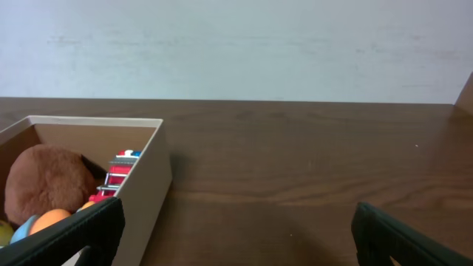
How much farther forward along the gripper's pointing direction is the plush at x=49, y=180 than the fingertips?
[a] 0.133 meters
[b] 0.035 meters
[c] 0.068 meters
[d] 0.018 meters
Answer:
a
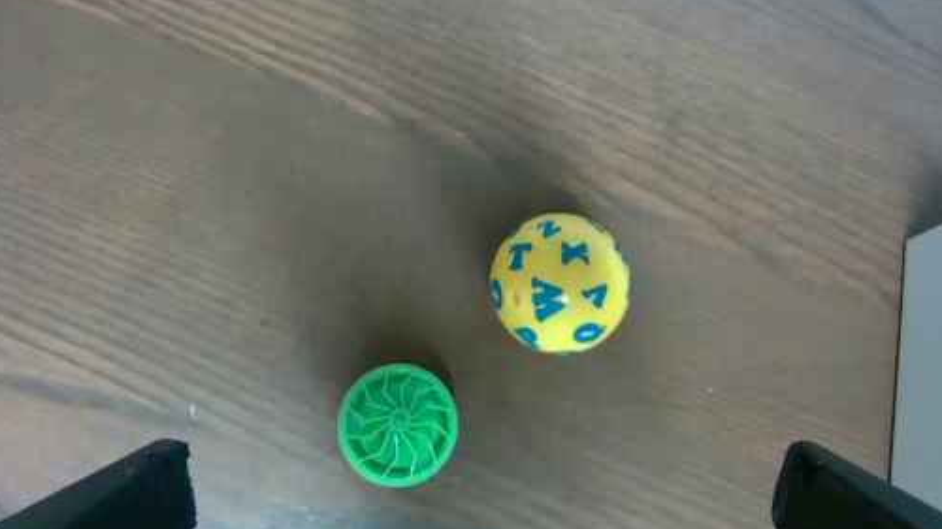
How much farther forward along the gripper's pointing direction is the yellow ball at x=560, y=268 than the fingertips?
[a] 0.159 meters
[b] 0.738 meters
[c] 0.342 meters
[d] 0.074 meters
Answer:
a
